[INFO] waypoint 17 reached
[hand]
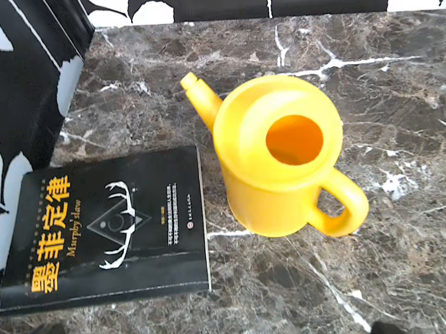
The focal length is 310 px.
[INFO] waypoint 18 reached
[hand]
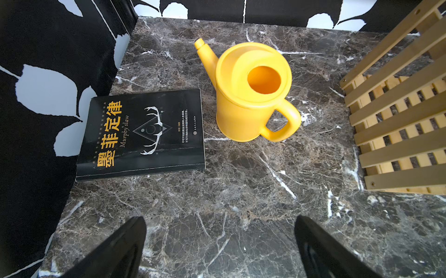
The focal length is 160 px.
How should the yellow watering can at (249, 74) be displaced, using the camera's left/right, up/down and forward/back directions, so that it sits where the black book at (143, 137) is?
17.1 cm left, 7.6 cm down and 7.4 cm forward.

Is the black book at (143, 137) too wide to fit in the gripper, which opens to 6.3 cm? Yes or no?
Yes.

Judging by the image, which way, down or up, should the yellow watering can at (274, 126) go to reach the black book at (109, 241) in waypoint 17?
Down.

